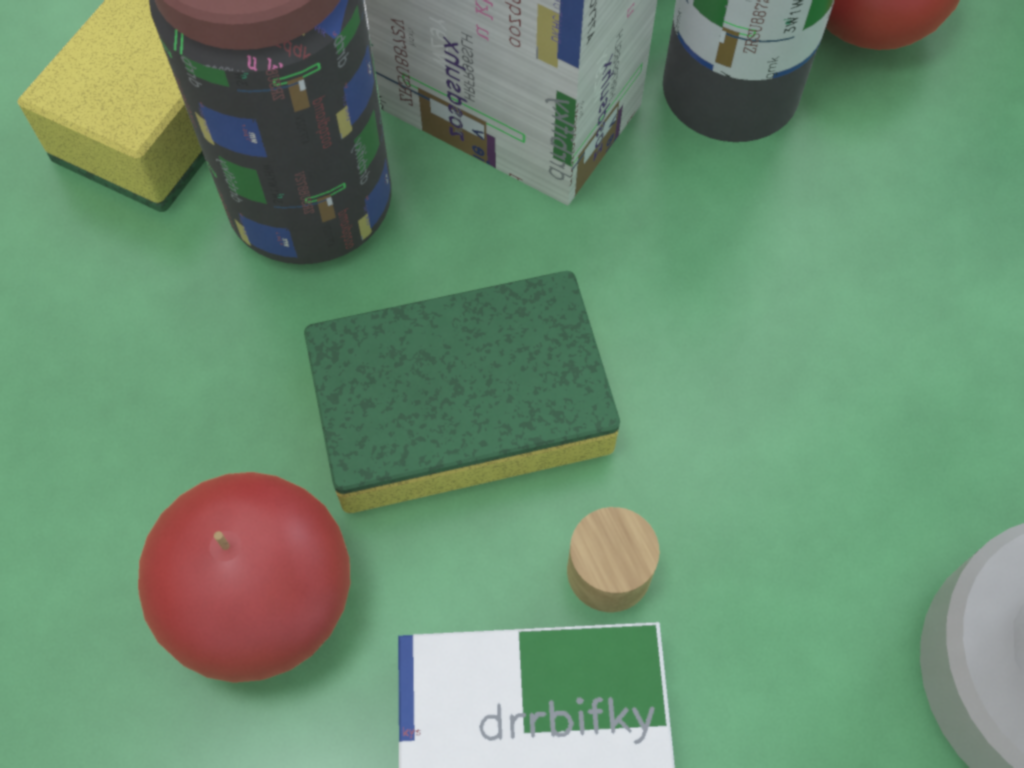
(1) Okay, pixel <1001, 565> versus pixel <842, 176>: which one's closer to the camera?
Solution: pixel <1001, 565>
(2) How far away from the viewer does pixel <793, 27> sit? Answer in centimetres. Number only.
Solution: 44.5
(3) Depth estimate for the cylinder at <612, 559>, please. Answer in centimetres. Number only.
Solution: 40.0
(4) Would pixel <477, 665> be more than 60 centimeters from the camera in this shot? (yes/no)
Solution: no
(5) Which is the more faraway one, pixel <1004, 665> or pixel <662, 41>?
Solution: pixel <662, 41>
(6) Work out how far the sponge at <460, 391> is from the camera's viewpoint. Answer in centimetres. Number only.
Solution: 42.5
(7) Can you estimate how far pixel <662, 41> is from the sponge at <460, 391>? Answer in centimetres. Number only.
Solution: 20.6
